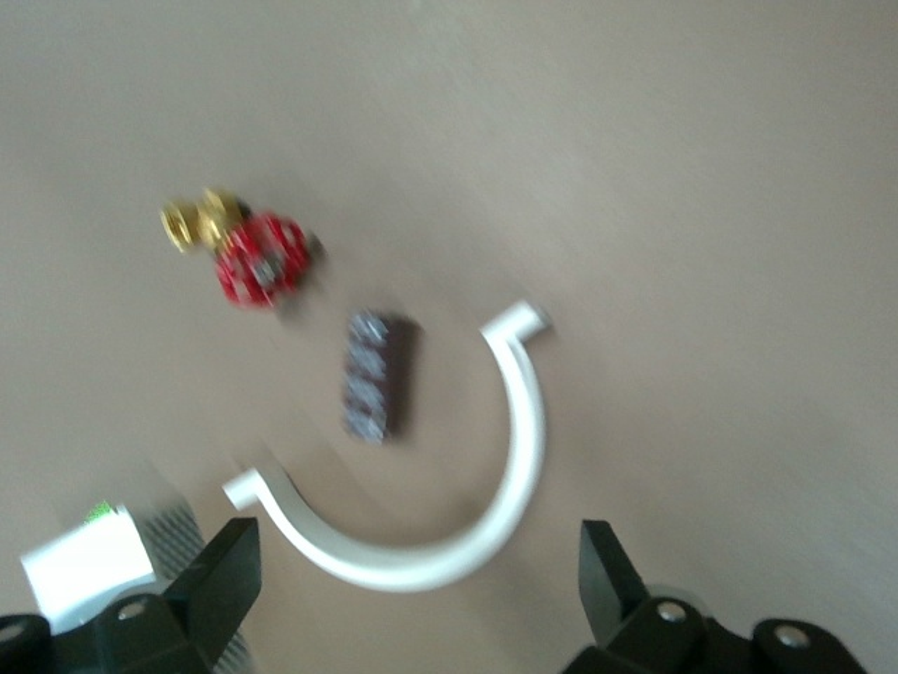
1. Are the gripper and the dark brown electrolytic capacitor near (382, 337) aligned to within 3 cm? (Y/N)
N.
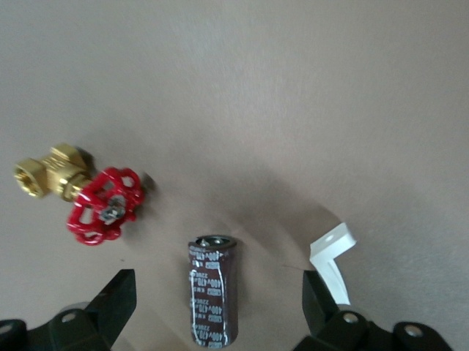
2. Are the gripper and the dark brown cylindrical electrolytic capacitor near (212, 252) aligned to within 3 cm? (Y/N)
Y.
